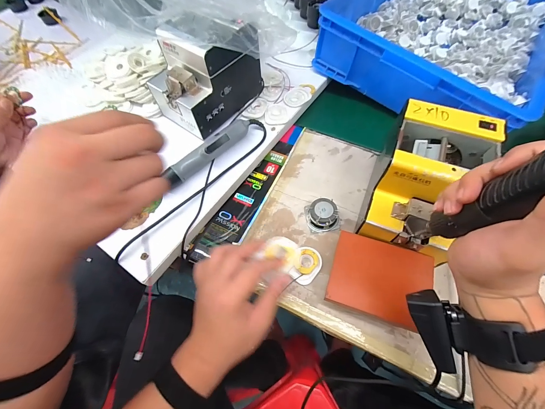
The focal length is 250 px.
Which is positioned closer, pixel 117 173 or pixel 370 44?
pixel 117 173

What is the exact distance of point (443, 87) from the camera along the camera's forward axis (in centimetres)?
42.8

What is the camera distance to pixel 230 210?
445 mm

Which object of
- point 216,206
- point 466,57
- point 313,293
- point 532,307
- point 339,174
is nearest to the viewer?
point 532,307

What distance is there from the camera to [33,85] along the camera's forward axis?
1.815 feet

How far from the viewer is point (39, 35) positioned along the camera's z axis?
2.349ft

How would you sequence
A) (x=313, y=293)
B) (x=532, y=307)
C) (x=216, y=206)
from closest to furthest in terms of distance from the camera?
(x=532, y=307)
(x=313, y=293)
(x=216, y=206)

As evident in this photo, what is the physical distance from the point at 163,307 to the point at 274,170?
0.35m

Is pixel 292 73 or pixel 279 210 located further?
pixel 292 73

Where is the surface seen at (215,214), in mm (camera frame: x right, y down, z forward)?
(-102, 18, 438)

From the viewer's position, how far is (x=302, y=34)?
651 mm

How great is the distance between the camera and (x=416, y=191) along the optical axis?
0.35 meters

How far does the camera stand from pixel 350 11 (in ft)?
1.77

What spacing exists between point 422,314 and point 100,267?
0.60 m

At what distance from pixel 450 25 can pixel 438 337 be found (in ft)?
2.64

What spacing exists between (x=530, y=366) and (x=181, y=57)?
564mm

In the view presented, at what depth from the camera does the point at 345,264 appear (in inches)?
13.87

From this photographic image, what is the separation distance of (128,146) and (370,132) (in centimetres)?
54.9

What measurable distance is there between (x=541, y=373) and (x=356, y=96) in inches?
22.05

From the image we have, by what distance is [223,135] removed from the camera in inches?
17.17

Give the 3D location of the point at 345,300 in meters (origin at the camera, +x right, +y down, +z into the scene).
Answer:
(0.098, 0.129, 0.332)

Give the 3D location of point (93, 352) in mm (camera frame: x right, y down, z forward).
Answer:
(-341, 283, 470)
